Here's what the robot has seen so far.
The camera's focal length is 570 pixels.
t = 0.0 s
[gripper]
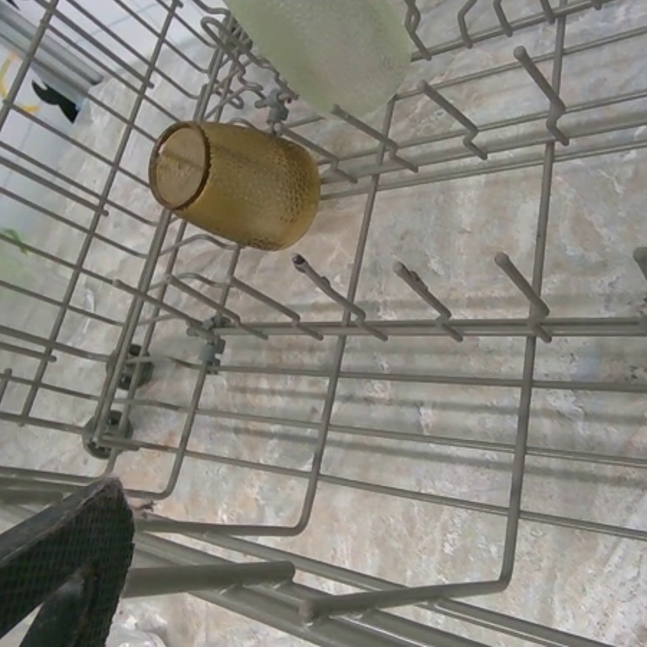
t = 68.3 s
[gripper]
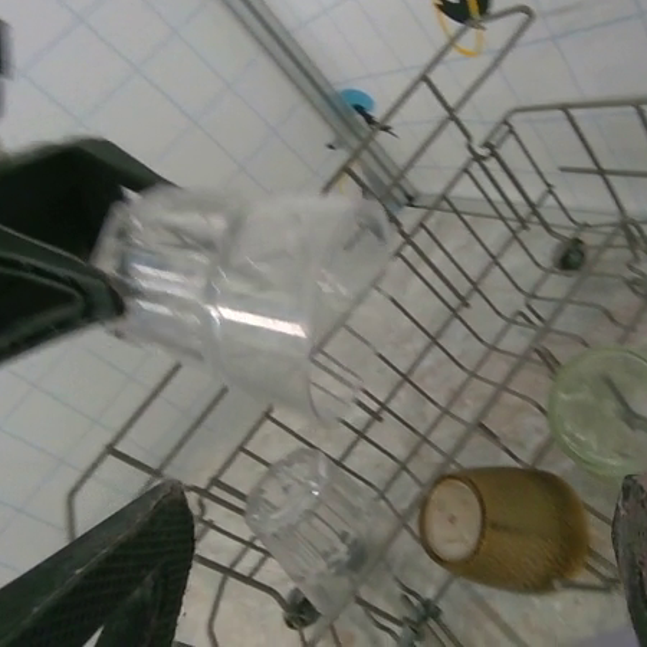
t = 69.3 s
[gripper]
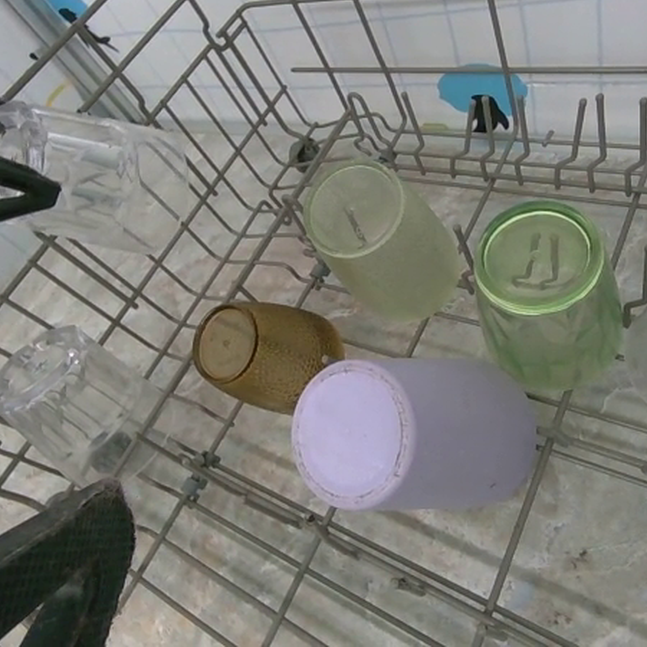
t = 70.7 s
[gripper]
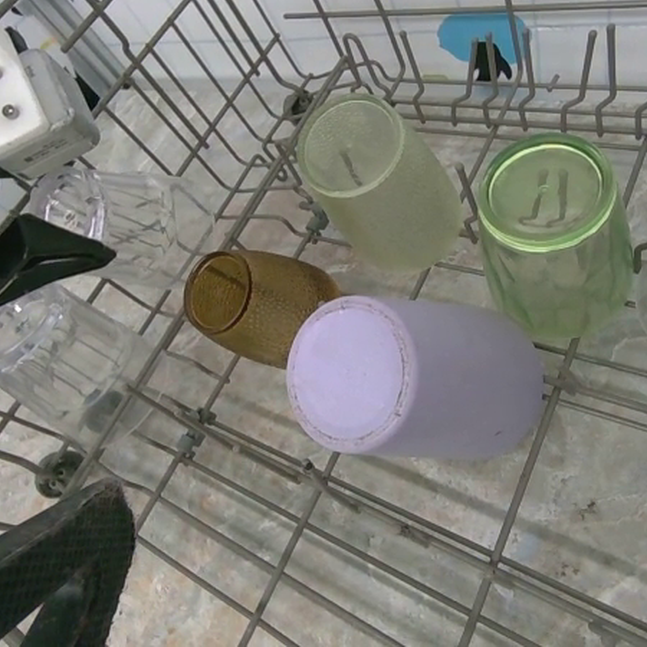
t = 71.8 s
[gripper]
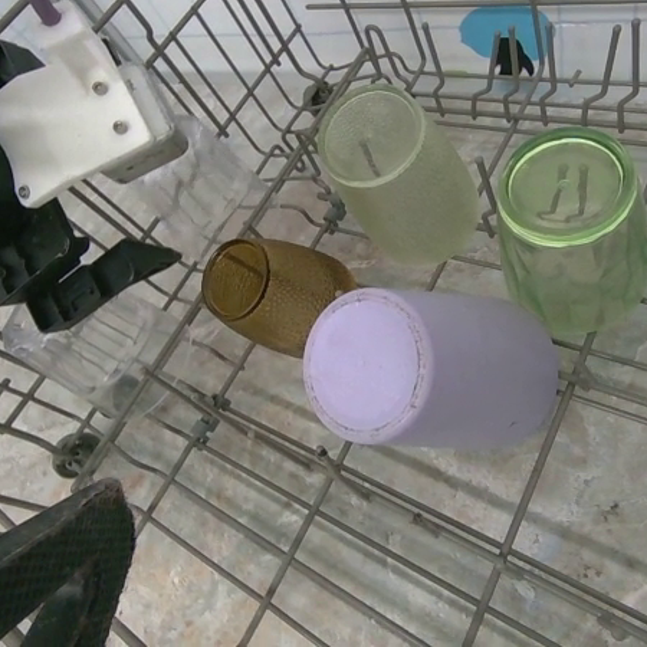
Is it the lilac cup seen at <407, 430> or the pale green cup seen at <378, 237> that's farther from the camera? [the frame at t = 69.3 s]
the pale green cup
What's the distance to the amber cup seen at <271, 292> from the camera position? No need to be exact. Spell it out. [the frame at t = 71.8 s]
three hundred fourteen millimetres
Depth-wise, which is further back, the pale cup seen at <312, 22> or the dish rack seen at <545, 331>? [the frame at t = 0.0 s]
the pale cup
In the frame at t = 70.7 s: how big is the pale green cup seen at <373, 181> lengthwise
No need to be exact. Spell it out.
one hundred twenty-two millimetres
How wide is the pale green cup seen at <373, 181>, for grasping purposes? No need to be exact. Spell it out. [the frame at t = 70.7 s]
sixty-eight millimetres
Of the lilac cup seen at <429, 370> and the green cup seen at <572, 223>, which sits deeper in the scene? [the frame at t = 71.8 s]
the green cup
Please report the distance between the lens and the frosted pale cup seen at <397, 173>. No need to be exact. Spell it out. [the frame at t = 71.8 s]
two hundred eighty-six millimetres
